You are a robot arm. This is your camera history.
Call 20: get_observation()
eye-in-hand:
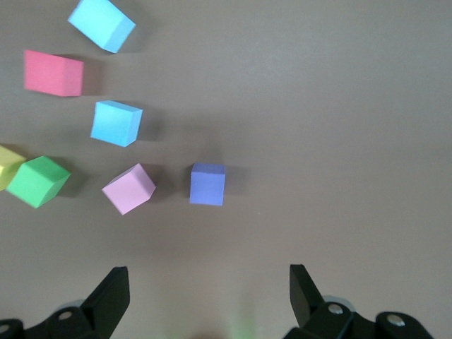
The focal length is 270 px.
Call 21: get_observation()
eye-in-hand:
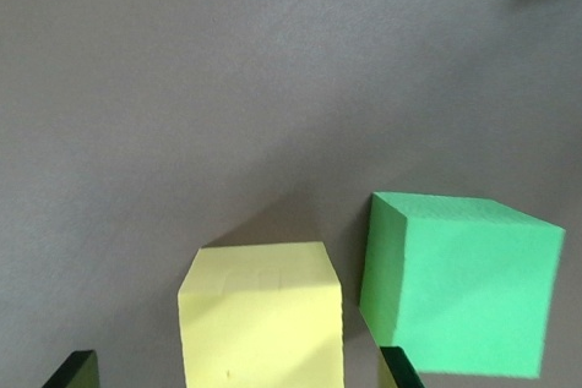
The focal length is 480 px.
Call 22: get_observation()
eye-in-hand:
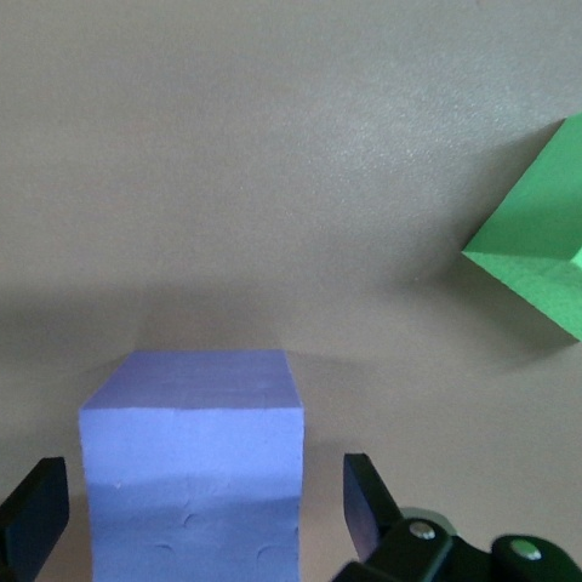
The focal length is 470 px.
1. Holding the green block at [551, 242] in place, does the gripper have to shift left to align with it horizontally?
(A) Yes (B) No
B
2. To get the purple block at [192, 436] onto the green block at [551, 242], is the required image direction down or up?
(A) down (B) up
B
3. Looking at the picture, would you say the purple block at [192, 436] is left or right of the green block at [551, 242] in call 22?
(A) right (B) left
B
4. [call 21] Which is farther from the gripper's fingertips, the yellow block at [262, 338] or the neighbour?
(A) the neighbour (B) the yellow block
A
